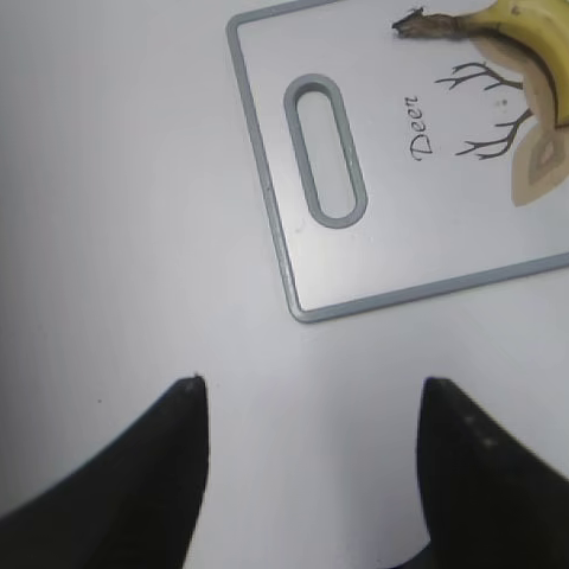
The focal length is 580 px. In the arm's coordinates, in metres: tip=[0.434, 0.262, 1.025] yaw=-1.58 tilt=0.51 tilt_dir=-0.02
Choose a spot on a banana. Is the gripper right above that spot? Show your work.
Banana: at (552, 29)
Spot straight below the gripper: (303, 376)
Gap right in the picture ≈ 0.154 m
Gap up in the picture ≈ 0.217 m
Picture right, in the arm's axes = (cos(yaw), sin(yaw)) = (cos(-1.58), sin(-1.58)) = (-0.009, -1.000)
Picture up, in the arm's axes = (-sin(yaw), cos(yaw)) = (1.000, -0.009)
Move = gap right × picture right + gap up × picture up = 0.154 × (-0.009, -1.000) + 0.217 × (1.000, -0.009) = (0.216, -0.156) m
New position = tip + move = (0.434, 0.262) + (0.216, -0.156) = (0.650, 0.106) m
Length of the move = √(0.216² + (-0.156)²) = 0.266 m
Lined up (within 0.02 m)? 0.266 ≥ 0.02, so no
